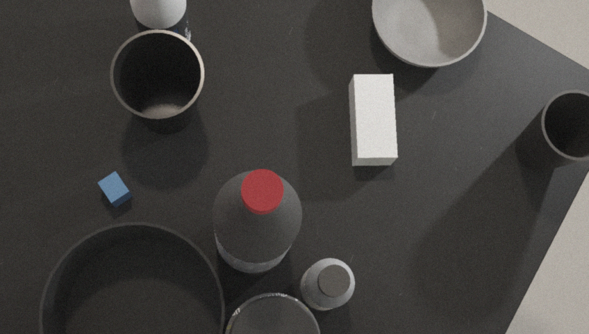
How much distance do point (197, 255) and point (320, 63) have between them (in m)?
0.264

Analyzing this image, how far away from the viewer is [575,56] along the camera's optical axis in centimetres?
171.6

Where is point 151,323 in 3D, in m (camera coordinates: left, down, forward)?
(0.148, 0.162, 0.828)

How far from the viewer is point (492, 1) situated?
1729mm

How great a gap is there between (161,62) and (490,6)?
3.522ft

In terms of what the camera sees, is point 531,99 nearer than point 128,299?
No

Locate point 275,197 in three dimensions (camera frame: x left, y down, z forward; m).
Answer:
(0.013, 0.021, 0.564)

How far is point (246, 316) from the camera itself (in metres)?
0.694

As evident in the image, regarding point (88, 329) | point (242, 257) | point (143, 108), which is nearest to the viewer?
point (242, 257)

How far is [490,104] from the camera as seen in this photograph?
911 mm

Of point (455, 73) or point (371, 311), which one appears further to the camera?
point (455, 73)

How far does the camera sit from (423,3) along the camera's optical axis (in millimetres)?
925

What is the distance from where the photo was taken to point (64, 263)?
756 millimetres

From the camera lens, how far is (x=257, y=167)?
87.5 cm

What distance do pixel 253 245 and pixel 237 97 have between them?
279 millimetres

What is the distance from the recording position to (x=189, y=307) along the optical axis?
0.834 metres

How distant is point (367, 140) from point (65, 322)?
0.365m
